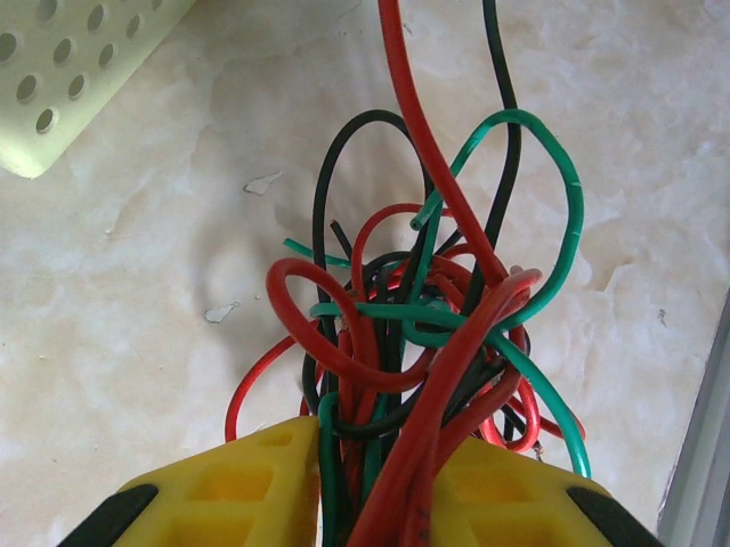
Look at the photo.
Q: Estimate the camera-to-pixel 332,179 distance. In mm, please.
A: 182mm.
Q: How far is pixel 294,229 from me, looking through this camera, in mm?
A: 172mm.
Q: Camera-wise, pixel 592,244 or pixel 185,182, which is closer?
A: Pixel 185,182.
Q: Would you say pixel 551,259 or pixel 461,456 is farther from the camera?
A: Pixel 551,259.
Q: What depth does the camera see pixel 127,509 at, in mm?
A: 58mm.
